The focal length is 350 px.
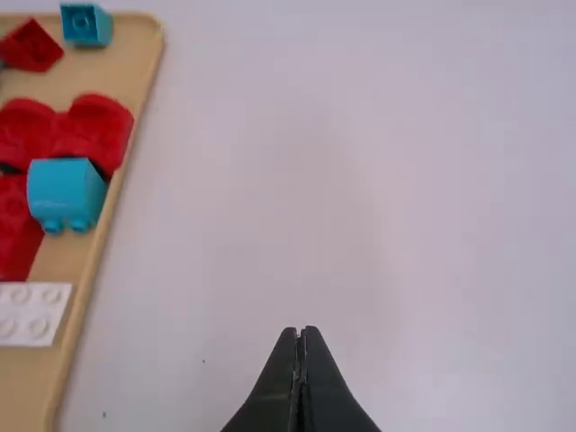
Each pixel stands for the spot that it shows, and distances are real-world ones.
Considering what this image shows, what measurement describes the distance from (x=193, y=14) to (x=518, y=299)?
0.375m

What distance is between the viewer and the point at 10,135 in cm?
22.6

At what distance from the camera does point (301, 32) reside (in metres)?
0.337

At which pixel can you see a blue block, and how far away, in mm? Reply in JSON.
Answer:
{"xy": [66, 193], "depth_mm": 200}

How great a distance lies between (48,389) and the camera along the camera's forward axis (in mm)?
160

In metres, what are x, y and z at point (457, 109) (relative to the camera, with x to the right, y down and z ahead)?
(0.130, -0.089, 0.280)

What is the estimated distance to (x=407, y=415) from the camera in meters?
0.166

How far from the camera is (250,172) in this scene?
0.801ft

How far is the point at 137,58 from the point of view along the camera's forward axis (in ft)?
0.999

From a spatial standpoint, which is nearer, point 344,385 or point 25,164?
point 344,385

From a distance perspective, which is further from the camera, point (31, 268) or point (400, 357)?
point (31, 268)

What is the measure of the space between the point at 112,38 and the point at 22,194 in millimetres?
194

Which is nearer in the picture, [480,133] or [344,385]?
[344,385]

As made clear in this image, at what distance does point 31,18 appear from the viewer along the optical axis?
0.288 metres

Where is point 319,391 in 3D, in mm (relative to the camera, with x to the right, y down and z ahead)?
(4, 30, 61)

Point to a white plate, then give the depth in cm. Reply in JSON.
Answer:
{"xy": [33, 313], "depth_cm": 18.1}

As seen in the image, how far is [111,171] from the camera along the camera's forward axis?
22.7cm

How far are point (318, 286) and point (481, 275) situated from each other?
9.6cm

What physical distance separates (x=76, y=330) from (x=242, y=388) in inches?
3.60
